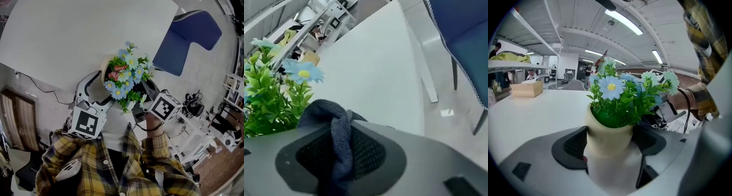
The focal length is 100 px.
> How far off is point (426, 17) from whoever took this picture? Use a full sentence.
Looking through the camera, point (426, 17) is about 116.4 cm away.
> From the camera, how far is point (408, 3)? Use a full sentence.
Seen from the camera, point (408, 3) lies at a depth of 153.8 cm.
> How much distance separates the camera from point (391, 60)? Use a full sentence.
Point (391, 60) is at a depth of 18.0 cm.
> Find the depth of point (420, 38). Use a full sentence.
The depth of point (420, 38) is 114.1 cm.
> Compute the depth of point (403, 34) in camera coordinates. Use a full sentence.
The distance from the camera to point (403, 34) is 18.1 cm.
